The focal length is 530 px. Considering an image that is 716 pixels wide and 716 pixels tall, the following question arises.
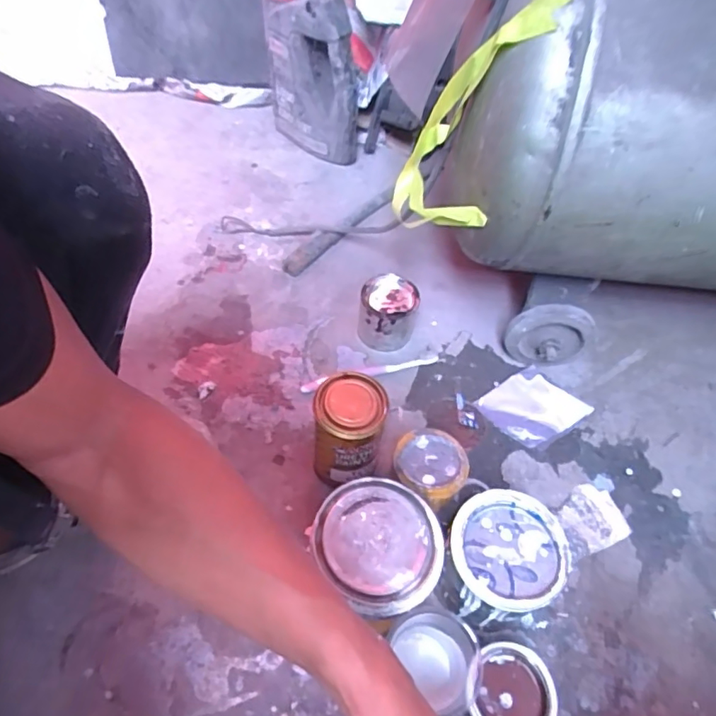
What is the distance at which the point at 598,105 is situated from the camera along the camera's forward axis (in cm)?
38.5

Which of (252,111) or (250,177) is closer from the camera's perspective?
(250,177)

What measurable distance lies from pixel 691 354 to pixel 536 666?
0.497 metres

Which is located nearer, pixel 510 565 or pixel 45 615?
pixel 510 565

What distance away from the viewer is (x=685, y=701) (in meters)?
0.491

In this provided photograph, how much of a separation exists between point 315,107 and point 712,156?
66.8cm

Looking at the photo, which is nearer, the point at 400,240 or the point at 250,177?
the point at 400,240

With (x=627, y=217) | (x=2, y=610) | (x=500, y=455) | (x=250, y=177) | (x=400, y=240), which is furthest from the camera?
(x=250, y=177)

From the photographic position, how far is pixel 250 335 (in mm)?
708

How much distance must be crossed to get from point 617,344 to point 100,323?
66.3 centimetres

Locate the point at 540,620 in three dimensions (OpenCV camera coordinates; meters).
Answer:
(0.182, 0.261, 0.523)

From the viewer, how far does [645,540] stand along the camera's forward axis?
0.580 meters

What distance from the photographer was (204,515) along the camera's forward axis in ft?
0.920

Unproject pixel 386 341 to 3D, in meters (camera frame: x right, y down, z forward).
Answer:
(0.039, -0.022, 0.708)

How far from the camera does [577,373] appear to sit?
0.701m

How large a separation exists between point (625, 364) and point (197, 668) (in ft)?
2.054

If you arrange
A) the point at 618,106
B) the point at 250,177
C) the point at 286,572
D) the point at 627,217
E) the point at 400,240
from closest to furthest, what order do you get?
the point at 286,572, the point at 618,106, the point at 627,217, the point at 400,240, the point at 250,177

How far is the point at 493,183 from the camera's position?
44.3 centimetres

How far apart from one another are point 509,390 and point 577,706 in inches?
13.30

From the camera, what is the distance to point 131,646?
19.33 inches

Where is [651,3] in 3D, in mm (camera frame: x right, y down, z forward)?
(203, -246, 364)

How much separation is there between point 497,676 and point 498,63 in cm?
49.7

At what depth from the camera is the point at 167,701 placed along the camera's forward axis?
1.535 ft
